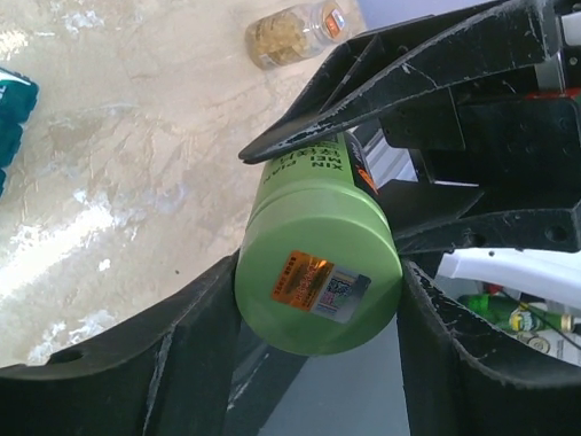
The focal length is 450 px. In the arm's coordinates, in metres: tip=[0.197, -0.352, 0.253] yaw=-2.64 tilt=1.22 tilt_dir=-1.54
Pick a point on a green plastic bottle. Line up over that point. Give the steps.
Green plastic bottle: pixel (318, 274)
Spot straight below the gripper: (44, 260)
Gap right in the picture ≈ -0.016 m (as if seen from straight overhead; perspective puts the point's pixel right of the landing spot)
Gap up in the picture ≈ -0.002 m
Picture right, in the arm's axes = (cos(yaw), sin(yaw)) = (cos(-2.64), sin(-2.64)) = (-0.877, -0.481)
Picture up, in the arm's axes = (-sin(yaw), cos(yaw)) = (0.481, -0.877)
Move = gap right * picture right + gap up * picture up = -0.016 * (-0.877, -0.481) + (-0.002) * (0.481, -0.877) = (0.013, 0.009) m
Target = tip + move = (0.197, -0.352) + (0.013, 0.009) = (0.210, -0.343) m
Distance to move = sqrt(0.013^2 + 0.009^2) = 0.016 m
Lined up before the move (within 0.02 m)? 0.016 < 0.02, so yes
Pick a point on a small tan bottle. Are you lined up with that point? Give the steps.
Small tan bottle: pixel (292, 36)
Spot straight below the gripper: (44, 260)
Gap right in the picture ≈ 0.166 m
Gap up in the picture ≈ 0.208 m
Picture right, in the arm's axes = (cos(yaw), sin(yaw)) = (cos(-2.64), sin(-2.64)) = (-0.877, -0.481)
Picture up, in the arm's axes = (-sin(yaw), cos(yaw)) = (0.481, -0.877)
Move = gap right * picture right + gap up * picture up = 0.166 * (-0.877, -0.481) + 0.208 * (0.481, -0.877) = (-0.046, -0.262) m
Target = tip + move = (0.197, -0.352) + (-0.046, -0.262) = (0.151, -0.614) m
Distance to move = sqrt((-0.046)^2 + (-0.262)^2) = 0.266 m
Lined up (within 0.02 m)? 0.266 >= 0.02, so no
